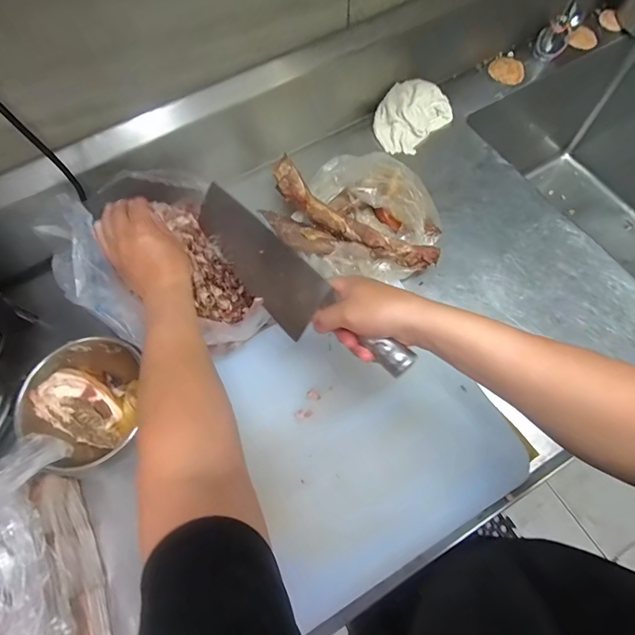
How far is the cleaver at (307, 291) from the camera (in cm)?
45.0
